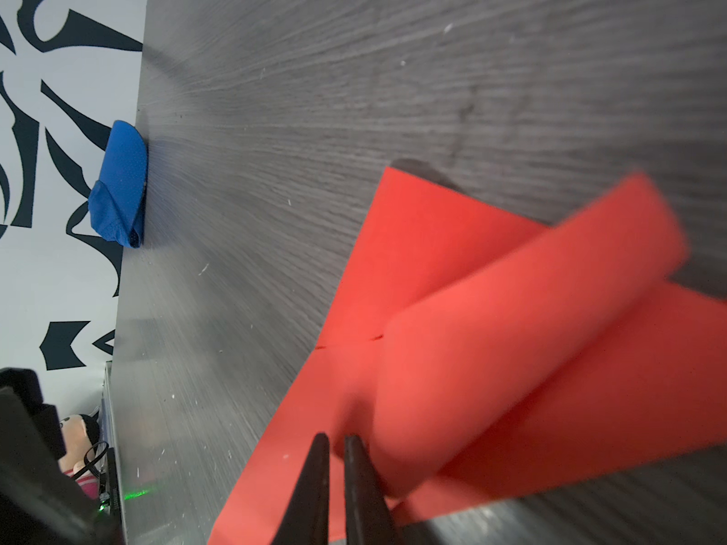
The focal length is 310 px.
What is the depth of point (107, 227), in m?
0.395
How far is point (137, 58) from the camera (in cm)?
52.3
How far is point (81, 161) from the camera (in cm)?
53.1
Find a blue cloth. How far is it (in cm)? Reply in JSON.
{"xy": [117, 199], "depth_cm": 39.2}
